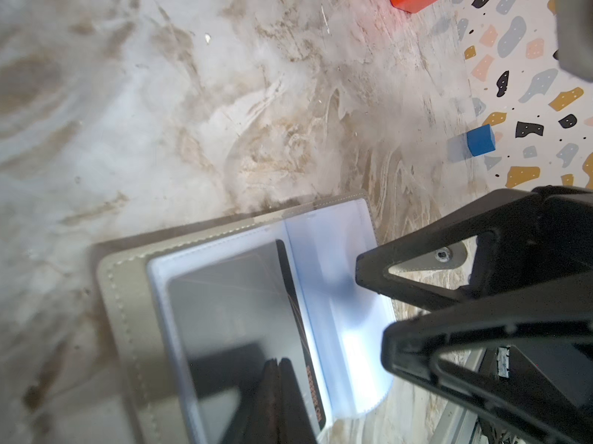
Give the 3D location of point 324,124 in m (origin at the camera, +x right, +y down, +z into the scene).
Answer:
(0.017, -0.057, 0.164)

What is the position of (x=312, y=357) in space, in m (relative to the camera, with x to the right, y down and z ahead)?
(0.007, 0.059, 0.116)

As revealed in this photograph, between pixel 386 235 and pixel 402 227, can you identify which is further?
pixel 402 227

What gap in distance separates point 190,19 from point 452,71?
1.582 ft

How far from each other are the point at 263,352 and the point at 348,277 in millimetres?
61

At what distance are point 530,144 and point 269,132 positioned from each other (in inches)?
25.35

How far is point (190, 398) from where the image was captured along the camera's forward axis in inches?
2.95

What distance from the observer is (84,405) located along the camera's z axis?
0.207 ft

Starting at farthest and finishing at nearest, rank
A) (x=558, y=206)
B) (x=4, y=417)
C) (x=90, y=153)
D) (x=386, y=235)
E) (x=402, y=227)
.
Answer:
1. (x=402, y=227)
2. (x=386, y=235)
3. (x=558, y=206)
4. (x=90, y=153)
5. (x=4, y=417)

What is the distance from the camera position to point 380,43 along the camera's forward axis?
24.9cm

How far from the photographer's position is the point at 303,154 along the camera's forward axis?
14.6 centimetres

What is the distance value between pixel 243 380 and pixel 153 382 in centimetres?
3.1

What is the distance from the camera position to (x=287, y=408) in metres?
0.068

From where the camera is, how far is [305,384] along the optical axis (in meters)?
0.109

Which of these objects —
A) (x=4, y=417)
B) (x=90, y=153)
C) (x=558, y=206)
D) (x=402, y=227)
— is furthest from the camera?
(x=402, y=227)

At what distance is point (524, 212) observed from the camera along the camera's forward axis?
4.61 inches

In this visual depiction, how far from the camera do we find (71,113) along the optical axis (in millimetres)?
72

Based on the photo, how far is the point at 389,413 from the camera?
166mm

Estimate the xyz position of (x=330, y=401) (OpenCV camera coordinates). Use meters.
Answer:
(0.016, 0.082, 0.120)

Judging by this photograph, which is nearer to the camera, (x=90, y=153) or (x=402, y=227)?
(x=90, y=153)

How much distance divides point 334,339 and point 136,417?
0.278 feet

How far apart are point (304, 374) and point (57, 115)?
0.411ft

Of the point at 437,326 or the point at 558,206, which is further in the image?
the point at 558,206
